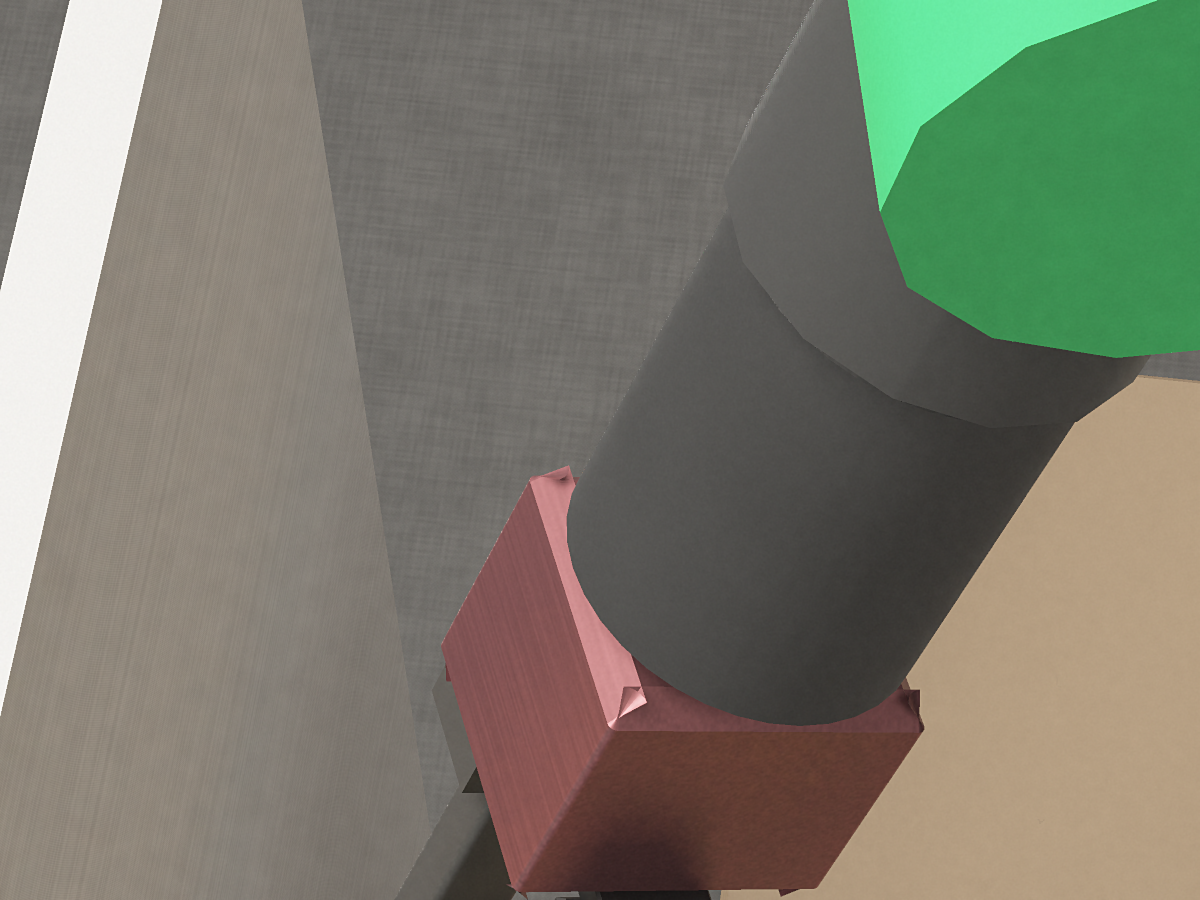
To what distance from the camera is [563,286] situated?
83.15 inches

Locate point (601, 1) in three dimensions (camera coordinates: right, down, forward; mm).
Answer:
(1, -228, 2195)

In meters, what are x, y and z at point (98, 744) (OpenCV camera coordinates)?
(-0.111, 0.065, 0.952)

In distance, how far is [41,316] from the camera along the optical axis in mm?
898

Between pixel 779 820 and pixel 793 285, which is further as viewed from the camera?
pixel 779 820

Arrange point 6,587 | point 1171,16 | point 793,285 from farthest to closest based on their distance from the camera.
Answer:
point 6,587, point 793,285, point 1171,16

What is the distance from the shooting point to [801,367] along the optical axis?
0.587 m

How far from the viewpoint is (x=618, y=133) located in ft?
7.070

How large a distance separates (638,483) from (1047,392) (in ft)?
0.226

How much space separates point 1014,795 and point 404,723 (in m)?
0.371

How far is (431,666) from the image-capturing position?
79.23 inches

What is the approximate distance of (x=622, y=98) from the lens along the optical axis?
2165 mm

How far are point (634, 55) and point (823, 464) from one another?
1.596m

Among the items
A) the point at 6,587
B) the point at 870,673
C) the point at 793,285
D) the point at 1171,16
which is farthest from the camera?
the point at 6,587

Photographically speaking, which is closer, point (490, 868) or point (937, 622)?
point (937, 622)

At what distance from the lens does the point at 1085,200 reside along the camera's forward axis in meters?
0.533

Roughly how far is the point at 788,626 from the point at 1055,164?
0.369ft

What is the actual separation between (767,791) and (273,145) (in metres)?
0.469

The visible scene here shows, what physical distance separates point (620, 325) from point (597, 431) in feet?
0.197

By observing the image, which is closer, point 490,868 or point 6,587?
point 490,868

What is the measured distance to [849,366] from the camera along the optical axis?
22.78 inches

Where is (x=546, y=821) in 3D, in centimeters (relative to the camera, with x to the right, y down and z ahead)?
(-0.8, 5.6, 64.8)

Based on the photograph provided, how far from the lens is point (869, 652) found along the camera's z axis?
24.56 inches
